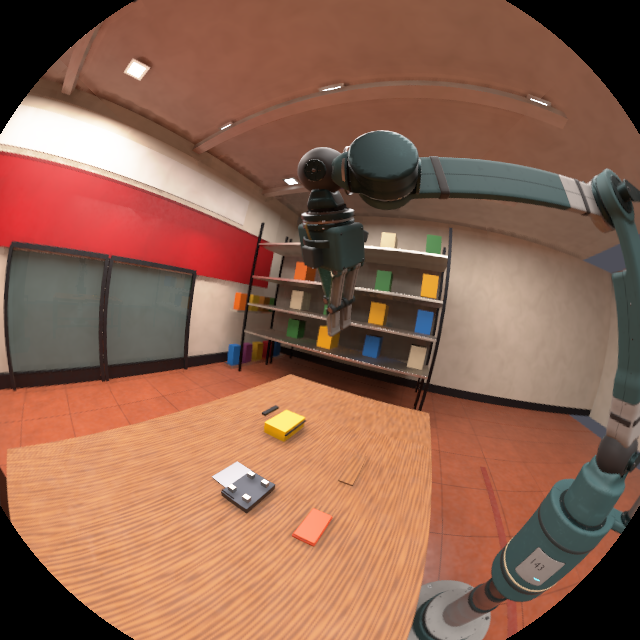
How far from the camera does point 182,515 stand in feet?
1.02

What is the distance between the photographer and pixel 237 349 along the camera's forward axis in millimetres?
3706

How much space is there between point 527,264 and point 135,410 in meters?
6.66

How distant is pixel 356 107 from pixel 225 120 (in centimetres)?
164.7

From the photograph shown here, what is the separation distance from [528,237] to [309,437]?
5271 mm

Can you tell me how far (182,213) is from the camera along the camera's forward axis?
8.226ft

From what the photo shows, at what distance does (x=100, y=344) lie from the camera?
68.21 inches

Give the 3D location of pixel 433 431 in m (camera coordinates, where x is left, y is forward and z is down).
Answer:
(-1.470, 2.379, 1.444)

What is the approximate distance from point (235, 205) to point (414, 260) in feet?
10.05

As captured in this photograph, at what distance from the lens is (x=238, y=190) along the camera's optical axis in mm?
3332

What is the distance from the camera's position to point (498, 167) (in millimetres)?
228

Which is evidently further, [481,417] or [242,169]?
[242,169]

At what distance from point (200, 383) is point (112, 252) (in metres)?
2.11

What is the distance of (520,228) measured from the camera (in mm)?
2784

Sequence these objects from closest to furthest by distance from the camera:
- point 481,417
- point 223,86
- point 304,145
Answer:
point 223,86 → point 304,145 → point 481,417

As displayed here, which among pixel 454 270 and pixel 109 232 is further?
pixel 454 270

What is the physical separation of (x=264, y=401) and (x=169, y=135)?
3627 millimetres

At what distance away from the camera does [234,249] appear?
3.60 m

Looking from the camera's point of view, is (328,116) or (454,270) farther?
(454,270)

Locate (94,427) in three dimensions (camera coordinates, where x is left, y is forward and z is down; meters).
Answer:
(1.985, 1.062, 0.946)

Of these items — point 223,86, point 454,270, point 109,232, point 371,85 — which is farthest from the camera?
point 454,270

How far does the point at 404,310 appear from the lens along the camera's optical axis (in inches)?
126.52

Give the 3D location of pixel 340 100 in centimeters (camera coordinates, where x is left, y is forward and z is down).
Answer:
(-20.0, 141.4, -214.2)
